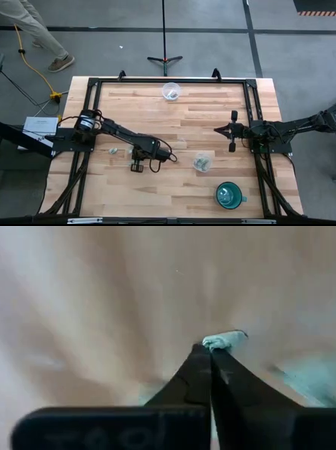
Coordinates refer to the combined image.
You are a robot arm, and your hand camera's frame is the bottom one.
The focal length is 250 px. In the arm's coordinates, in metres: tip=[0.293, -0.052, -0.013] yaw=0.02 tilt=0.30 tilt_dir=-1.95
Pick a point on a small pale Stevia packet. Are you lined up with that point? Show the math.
Small pale Stevia packet: at (223, 339)
Spot straight below the gripper: (211, 358)
Gap right in the image ≈ 0.003 m
Gap up in the image ≈ 0.018 m
Image right, in the arm's axes = (cos(yaw), sin(yaw)) = (cos(0.02), sin(0.02)) = (1.000, 0.020)
Image up, in the arm's axes = (-sin(yaw), cos(yaw)) = (-0.020, 1.000)
Move = gap right * image right + gap up * image up = 0.003 * (1.000, 0.020) + 0.018 * (-0.020, 1.000) = (0.003, 0.018) m
Goal = tip + move = (0.293, -0.052) + (0.003, 0.018) = (0.296, -0.034) m
Distance to move = sqrt(0.003^2 + 0.018^2) = 0.018 m
Lined up (within 0.02 m)? 0.018 < 0.02, so yes
